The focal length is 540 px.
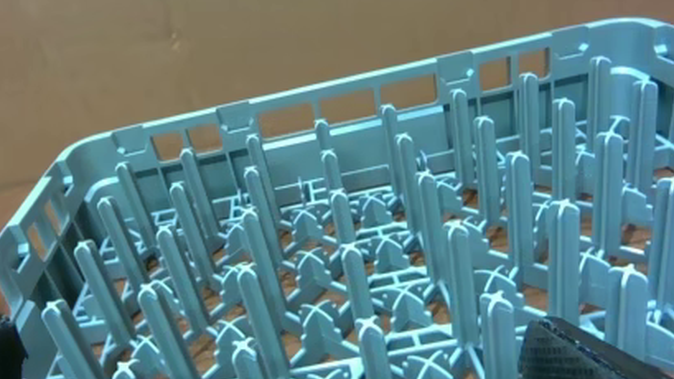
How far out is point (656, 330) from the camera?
29.6 centimetres

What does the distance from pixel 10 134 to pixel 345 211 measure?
458 millimetres

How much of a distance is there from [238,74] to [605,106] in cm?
35.8

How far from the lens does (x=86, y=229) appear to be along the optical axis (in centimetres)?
41.6

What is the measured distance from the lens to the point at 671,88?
41.8 cm

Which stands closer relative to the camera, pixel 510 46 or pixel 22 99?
pixel 510 46

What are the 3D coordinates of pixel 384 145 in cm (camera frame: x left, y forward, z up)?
(-4.0, 47.2, 3.9)

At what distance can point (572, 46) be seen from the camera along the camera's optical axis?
1.479 ft

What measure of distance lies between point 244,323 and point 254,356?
0.388 ft

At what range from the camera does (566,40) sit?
0.448m

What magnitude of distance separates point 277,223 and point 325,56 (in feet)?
0.716

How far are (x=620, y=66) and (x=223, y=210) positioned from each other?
35.3 centimetres

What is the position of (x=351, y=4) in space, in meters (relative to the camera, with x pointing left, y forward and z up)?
(-0.015, 0.557, 0.196)

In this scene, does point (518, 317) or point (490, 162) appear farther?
point (490, 162)

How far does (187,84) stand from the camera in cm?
58.8

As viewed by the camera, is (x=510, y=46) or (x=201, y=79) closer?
(x=510, y=46)

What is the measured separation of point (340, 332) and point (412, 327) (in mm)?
47

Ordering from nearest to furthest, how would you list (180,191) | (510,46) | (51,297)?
1. (51,297)
2. (180,191)
3. (510,46)

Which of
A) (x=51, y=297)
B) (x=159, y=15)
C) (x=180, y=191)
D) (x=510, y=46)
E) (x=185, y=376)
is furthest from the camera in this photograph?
(x=159, y=15)

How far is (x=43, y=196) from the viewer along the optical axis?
14.42 inches

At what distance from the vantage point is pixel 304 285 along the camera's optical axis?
1.252 feet

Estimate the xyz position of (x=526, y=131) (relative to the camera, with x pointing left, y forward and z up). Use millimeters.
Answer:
(-151, 450, 48)

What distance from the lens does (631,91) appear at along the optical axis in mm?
454
